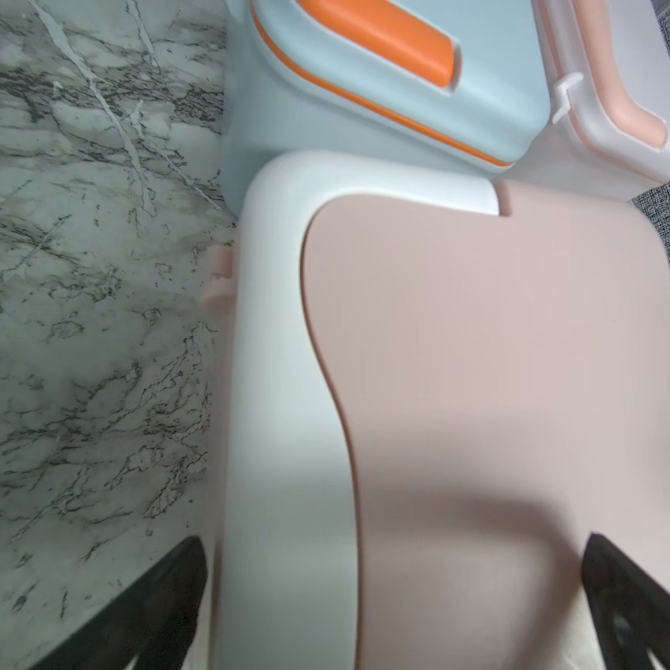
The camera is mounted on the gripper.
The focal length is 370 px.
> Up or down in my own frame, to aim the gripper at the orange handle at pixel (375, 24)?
up
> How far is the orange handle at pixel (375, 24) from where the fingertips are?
17.1 cm
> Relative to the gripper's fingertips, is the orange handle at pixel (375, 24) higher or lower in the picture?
higher
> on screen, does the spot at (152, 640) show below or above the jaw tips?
below
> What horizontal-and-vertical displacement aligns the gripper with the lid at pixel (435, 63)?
2.1 cm right, then 11.4 cm up
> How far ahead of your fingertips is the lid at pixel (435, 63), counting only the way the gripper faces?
12.7 cm
